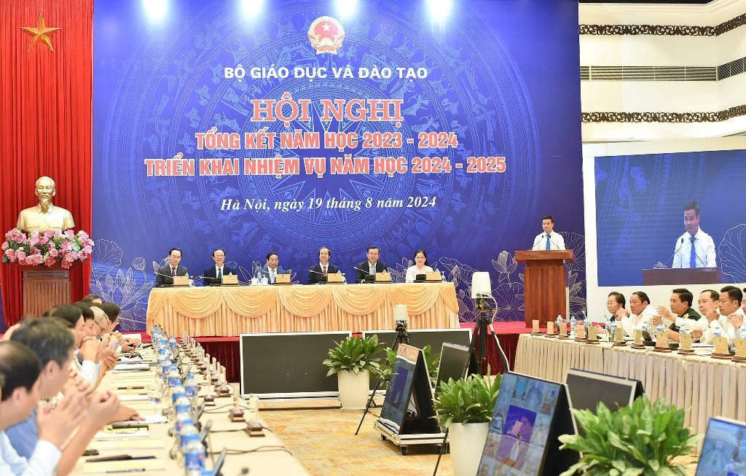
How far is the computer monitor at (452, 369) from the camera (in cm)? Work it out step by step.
Opposite edges: (444, 342), (435, 395)
Actual span ~ 38.0 cm
Apparent span = sqrt((444 - 435)**2 + (395 - 342)**2) = 54 px
Focal length ~ 870 px
Distance from the camera = focal length * actual span / apparent span = 870 * 38.0 / 54 = 612.2 cm
